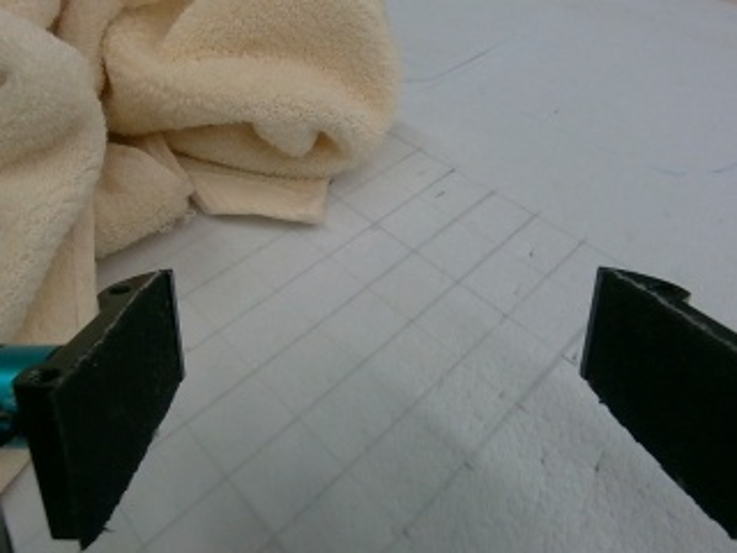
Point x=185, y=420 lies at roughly 131 millimetres from the camera.
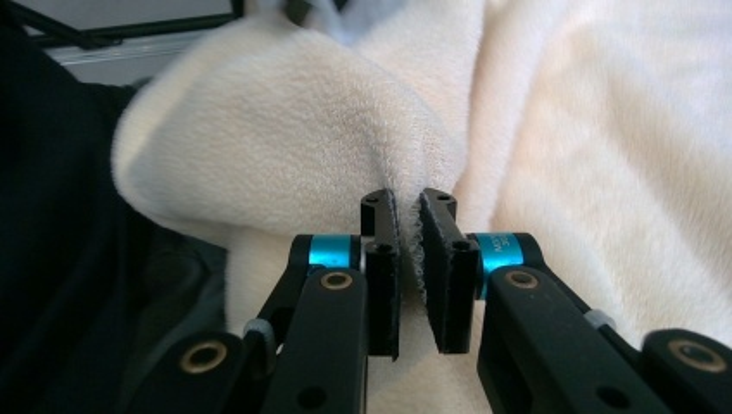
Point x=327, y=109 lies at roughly 121 millimetres from the camera.
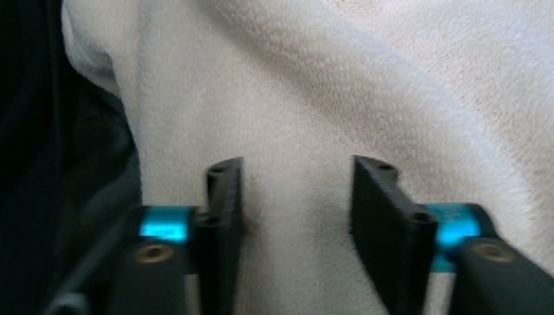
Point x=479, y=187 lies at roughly 119 millimetres from the camera.
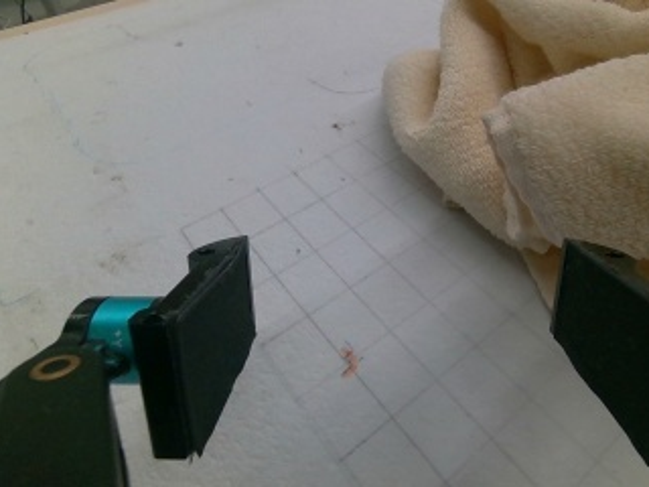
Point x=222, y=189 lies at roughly 213 millimetres from the camera.
